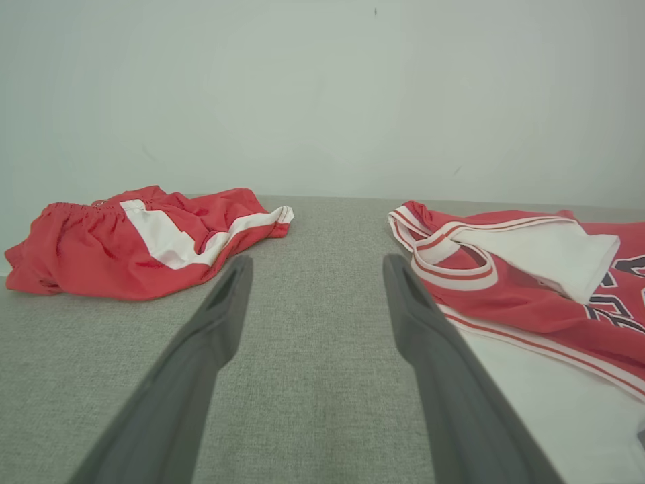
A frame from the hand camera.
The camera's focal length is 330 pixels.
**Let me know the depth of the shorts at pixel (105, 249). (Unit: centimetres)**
27.7 cm.

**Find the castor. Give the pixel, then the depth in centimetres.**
No castor visible.

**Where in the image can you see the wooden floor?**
Not found.

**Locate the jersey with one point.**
(555, 316)

